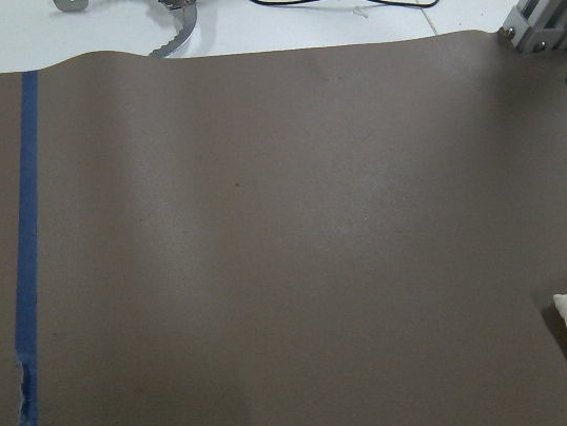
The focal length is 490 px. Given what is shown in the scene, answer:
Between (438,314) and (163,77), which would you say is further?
(163,77)

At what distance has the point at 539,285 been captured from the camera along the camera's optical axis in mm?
291

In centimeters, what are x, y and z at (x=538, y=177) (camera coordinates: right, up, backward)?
(17.5, 2.4, -33.6)

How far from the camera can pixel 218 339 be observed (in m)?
0.254

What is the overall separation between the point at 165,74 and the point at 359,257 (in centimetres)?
19.0

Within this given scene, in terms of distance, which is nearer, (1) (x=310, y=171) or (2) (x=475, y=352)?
(2) (x=475, y=352)

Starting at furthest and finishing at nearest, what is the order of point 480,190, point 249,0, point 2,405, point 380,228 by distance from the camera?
point 249,0 → point 480,190 → point 380,228 → point 2,405

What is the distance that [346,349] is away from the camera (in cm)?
25.7

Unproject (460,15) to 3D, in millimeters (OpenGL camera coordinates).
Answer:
(216, 242, -604)

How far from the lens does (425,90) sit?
37.2 centimetres

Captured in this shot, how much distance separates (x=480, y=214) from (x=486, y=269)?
0.039 meters

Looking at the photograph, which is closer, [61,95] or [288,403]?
[288,403]

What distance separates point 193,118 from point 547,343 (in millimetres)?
256

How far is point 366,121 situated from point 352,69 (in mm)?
53

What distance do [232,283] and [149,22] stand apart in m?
0.374

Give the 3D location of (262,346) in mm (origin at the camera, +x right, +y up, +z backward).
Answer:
(-11, -69, -254)

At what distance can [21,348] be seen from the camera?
0.791 feet

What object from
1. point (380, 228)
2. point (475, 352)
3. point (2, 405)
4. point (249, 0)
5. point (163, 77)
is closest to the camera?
point (2, 405)

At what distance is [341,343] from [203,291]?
0.260 ft

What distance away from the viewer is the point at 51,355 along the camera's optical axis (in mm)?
241

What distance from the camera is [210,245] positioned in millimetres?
283

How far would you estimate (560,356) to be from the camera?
26.8cm

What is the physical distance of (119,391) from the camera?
0.772 ft
